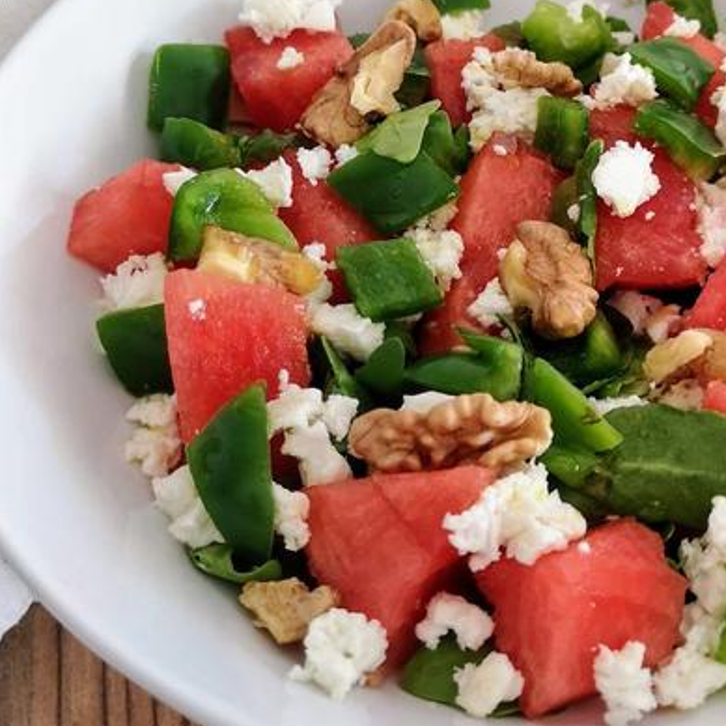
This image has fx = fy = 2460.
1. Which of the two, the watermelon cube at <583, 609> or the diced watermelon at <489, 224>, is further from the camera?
diced watermelon
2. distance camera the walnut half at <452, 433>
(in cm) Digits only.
41.7
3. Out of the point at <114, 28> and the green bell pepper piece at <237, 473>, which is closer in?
green bell pepper piece at <237, 473>
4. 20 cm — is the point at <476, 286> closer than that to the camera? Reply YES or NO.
NO.
